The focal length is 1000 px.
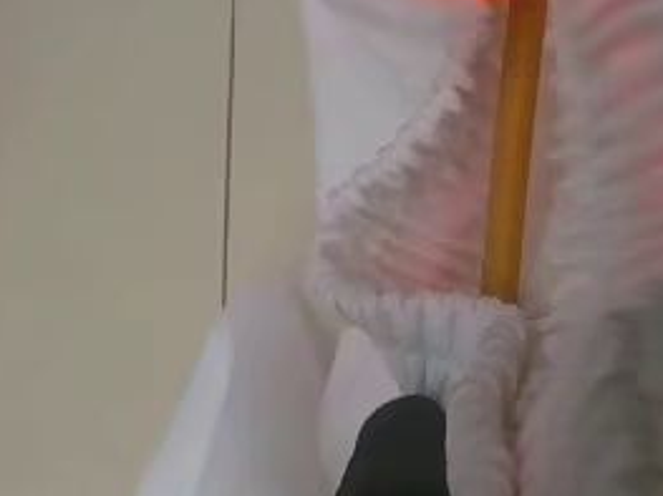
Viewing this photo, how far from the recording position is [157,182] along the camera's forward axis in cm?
29.5

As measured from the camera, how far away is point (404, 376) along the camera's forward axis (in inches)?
3.47

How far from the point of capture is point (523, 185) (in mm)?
97

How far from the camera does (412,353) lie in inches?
3.46

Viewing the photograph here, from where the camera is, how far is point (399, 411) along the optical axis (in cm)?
8.3

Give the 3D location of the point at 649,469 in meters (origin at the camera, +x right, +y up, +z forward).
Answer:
(0.025, -0.017, 0.074)

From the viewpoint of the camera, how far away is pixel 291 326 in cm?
22.3

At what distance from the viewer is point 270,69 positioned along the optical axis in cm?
27.3

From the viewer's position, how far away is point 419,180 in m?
0.101

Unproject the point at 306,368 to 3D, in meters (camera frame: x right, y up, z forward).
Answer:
(-0.005, -0.027, 0.215)

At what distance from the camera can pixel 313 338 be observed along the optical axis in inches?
8.65
